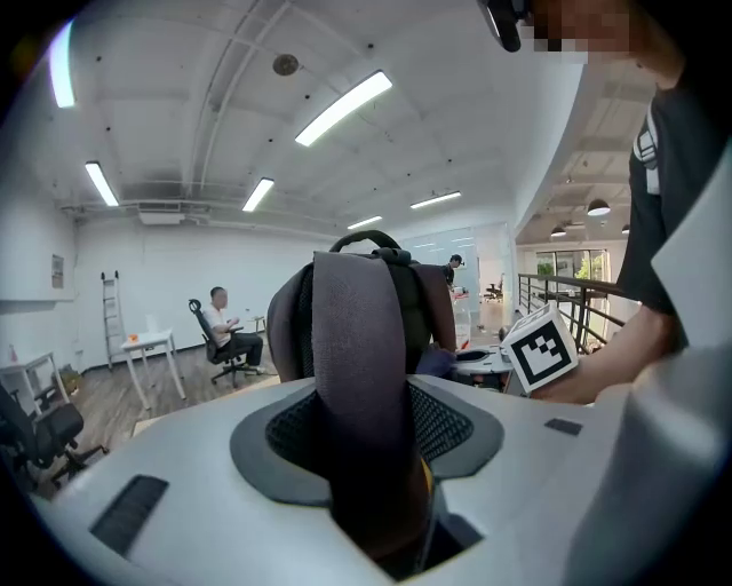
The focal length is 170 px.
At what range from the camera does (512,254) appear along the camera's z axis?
3.674m

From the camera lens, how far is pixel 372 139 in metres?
2.610

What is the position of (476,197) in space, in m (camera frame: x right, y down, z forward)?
(3.085, -2.699, 4.045)

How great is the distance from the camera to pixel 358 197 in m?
4.914

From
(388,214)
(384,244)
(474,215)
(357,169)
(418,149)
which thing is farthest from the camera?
(388,214)

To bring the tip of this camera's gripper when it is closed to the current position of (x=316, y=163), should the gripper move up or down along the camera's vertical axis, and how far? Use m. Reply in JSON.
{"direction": "up", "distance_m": 2.813}

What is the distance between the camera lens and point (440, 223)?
4760 millimetres

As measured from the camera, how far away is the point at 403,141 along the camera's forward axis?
2679 mm

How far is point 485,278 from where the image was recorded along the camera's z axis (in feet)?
15.613

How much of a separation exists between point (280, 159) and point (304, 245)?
2.677m

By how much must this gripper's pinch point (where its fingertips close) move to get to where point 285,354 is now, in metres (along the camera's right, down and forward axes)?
(-0.093, 0.010, 0.055)

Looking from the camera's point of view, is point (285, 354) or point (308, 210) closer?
point (285, 354)

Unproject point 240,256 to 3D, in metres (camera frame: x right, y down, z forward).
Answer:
(-3.119, -0.894, 3.694)

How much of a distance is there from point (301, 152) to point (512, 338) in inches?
157.06

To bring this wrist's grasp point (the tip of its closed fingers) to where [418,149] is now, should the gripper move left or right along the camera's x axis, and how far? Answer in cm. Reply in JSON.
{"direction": "right", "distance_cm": 104.6}

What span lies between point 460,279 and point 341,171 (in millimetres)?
4250

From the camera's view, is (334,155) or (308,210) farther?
(308,210)

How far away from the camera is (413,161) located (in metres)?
3.317

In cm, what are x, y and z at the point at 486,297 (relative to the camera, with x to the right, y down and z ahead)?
(392.9, 13.1, 503.0)

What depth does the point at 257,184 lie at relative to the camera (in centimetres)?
222.2

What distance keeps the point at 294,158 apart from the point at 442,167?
131.22 inches

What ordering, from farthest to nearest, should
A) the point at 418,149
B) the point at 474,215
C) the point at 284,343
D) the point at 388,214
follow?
the point at 388,214 → the point at 474,215 → the point at 418,149 → the point at 284,343

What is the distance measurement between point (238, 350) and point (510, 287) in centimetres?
597.8

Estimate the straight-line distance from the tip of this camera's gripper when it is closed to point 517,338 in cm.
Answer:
15.6

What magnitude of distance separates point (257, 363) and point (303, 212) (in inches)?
167.87

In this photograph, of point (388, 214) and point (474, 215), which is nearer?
point (474, 215)

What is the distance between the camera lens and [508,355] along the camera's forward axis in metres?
0.151
